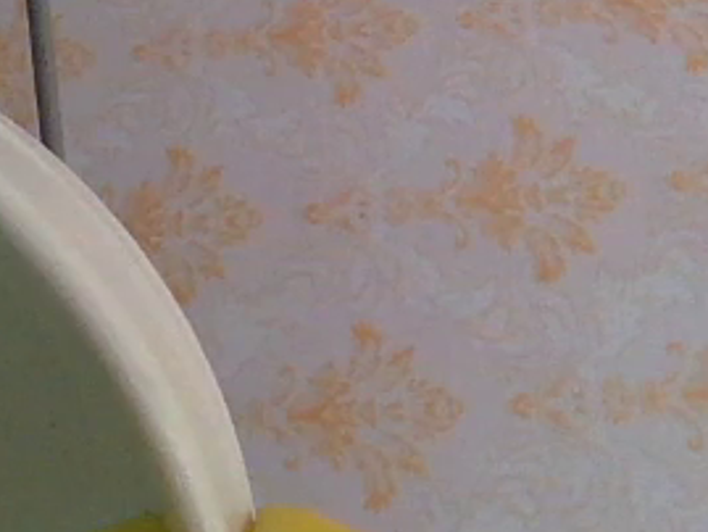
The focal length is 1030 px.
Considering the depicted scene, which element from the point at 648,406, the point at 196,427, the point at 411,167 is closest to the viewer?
the point at 196,427

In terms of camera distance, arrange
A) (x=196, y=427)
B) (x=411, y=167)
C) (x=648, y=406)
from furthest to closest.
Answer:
1. (x=411, y=167)
2. (x=648, y=406)
3. (x=196, y=427)

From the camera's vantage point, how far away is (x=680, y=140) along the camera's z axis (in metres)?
0.364

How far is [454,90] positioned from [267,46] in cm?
7.2

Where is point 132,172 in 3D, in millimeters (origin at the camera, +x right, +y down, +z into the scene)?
(-81, -34, 370)

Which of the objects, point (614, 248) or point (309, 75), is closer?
point (614, 248)

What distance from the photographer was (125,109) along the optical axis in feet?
1.240

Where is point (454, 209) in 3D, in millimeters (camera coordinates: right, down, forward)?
(34, -20, 360)

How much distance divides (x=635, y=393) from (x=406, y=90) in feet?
0.423

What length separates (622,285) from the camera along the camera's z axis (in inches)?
13.73

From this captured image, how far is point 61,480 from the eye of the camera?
120 mm

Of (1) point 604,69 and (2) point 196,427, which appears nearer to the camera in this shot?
(2) point 196,427

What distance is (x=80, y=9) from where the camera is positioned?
393mm

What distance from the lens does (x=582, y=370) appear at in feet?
1.117

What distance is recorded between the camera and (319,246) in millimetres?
358

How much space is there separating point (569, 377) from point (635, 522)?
0.046 m

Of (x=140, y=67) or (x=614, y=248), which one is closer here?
(x=614, y=248)

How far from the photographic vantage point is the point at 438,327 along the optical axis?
1.138ft

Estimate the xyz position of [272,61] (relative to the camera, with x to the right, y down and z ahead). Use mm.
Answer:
(-31, -77, 381)

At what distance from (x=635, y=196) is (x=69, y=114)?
0.205 metres

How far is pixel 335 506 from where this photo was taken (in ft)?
1.084

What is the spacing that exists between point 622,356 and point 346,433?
3.58 inches

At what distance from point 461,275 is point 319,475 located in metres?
0.081
